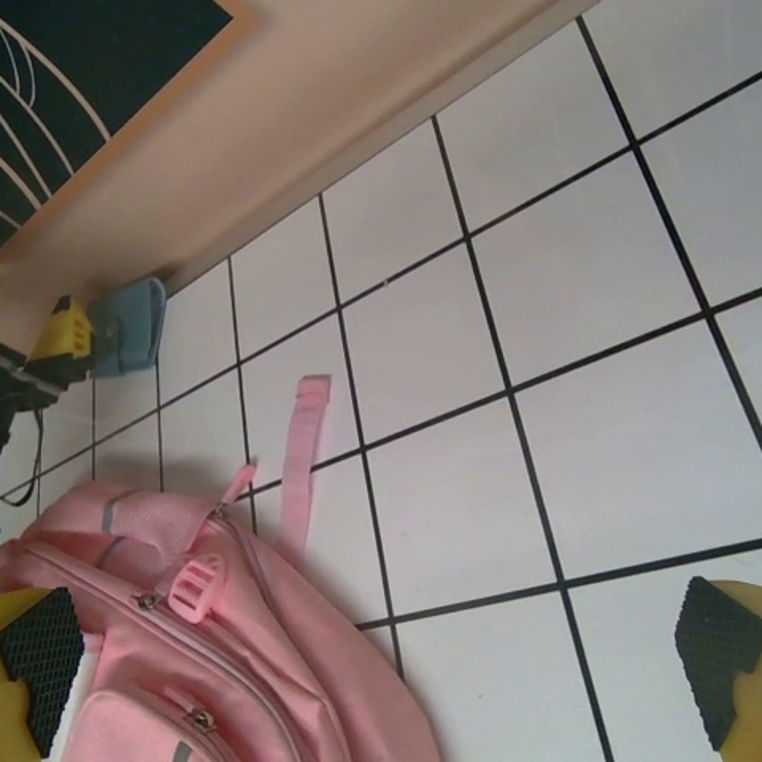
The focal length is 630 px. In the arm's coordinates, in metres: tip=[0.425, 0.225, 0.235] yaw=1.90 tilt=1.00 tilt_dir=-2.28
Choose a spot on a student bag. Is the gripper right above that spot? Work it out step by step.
Student bag: pixel (197, 675)
Where the gripper would land: (707, 610)
Offset right in the picture ≈ -0.245 m
Offset up in the picture ≈ -0.029 m
Picture right, in the arm's axes = (cos(yaw), sin(yaw)) = (cos(1.90), sin(1.90)) = (-0.323, 0.946)
Picture up, in the arm's axes = (-sin(yaw), cos(yaw)) = (-0.946, -0.323)
Move = offset right · picture right + offset up · picture up = -0.245 · (-0.323, 0.946) + (-0.029) · (-0.946, -0.323) = (0.107, -0.222) m
Target = tip + move = (0.425, 0.225) + (0.107, -0.222) = (0.532, 0.003) m
Length of the move = √(0.107² + (-0.222)²) = 0.246 m
Lined up (within 0.02 m)? 0.246 ≥ 0.02, so no
